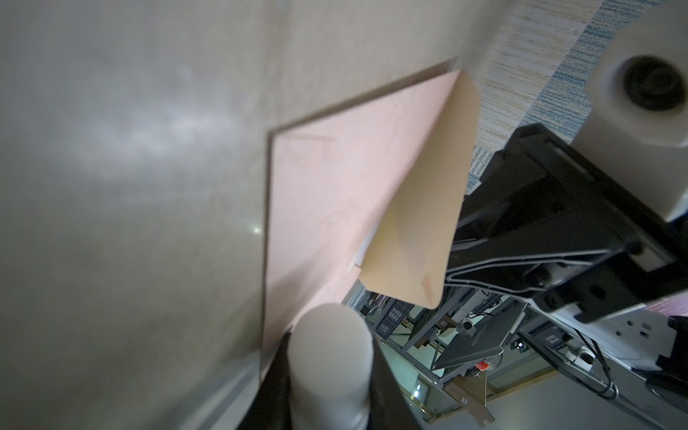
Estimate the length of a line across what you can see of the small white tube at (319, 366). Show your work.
Actual size ≈ 2.1 cm
Opposite edges: (289, 366), (371, 366)
Size in the image = 371 - 289 = 82 px
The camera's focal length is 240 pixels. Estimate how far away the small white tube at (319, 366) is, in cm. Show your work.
Depth = focal length * actual size / size in the image = 240 * 2.1 / 82 = 6.1 cm
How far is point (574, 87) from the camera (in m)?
0.477
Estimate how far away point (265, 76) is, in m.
0.033
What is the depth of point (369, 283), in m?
0.164
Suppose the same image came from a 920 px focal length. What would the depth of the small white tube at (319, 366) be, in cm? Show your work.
Depth = focal length * actual size / size in the image = 920 * 2.1 / 82 = 23.6 cm
